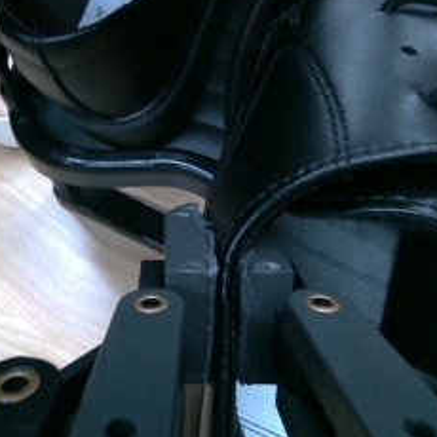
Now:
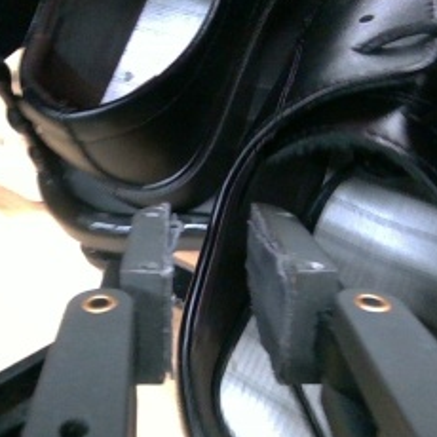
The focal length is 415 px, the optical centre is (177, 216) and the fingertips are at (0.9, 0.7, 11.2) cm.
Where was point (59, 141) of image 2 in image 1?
[32, 70]
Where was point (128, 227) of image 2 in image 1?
[101, 164]
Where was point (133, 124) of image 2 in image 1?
[105, 52]
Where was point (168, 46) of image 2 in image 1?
out of view
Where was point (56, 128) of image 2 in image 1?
[28, 54]
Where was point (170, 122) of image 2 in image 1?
[140, 53]
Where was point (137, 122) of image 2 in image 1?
[109, 50]
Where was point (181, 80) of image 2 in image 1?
[152, 7]
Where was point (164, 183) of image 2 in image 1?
[134, 117]
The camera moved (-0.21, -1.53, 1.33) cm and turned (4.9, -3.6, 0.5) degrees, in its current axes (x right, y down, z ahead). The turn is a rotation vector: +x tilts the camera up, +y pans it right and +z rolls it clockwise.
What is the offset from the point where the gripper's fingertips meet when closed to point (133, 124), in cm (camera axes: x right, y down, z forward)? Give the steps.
Same point in image 1: (105, 52)
Lens distortion: small
With the camera's turn undone = (105, 52) rotated by (-4.9, 3.6, -0.5) degrees = (132, 94)
Disparity in y = 94 - 124 = -30 px
Pixels from centre = 94 - 216 = -122 px
Depth = (focal length * move down - pixels from centre * move ahead) / disparity = (415 * (-1.53) - (-122) * 1.33) / (-30) = (-634.95 - (-162.26)) / (-30) = -472.69 / (-30) = 15.8 cm
Right of the camera = (x - centre x) * depth / focal length = (133 - 177) * 15.8 / 415 = -1.7 cm
Down from the camera = (y - centre y) * depth / focal length = (124 - 216) * 15.8 / 415 = -3.5 cm
From the fingertips = (right, down, depth) - fingertips = (-1.7, -3.5, 15.8) - (0.9, 0.7, 11.2) = (-2.6, -4.2, 4.6) cm
Between the fingers? no
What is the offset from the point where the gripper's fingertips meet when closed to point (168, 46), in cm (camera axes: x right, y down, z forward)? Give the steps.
Same point in image 1: out of view, so can't triangulate
Depth by eye ≈ 21.4 cm
Right of the camera = (x - centre x) * depth / focal length = (168 - 177) * 21.4 / 415 = -0.5 cm
Down from the camera = (y - centre y) * depth / focal length = (46 - 216) * 21.4 / 415 = -8.8 cm
From the fingertips = (right, down, depth) - fingertips = (-0.5, -8.8, 21.4) - (0.9, 0.7, 11.2) = (-1.4, -9.5, 10.2) cm
Between the fingers? no
